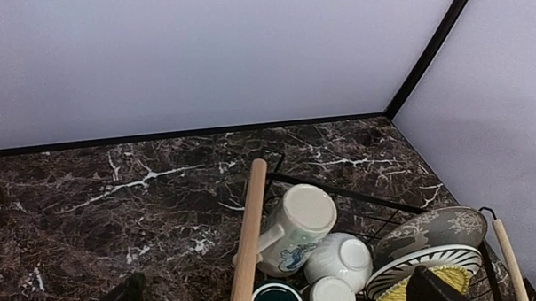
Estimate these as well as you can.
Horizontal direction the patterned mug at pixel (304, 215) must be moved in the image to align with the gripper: left.
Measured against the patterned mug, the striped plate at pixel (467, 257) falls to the right in the image.
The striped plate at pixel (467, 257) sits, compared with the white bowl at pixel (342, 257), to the right in the photo.
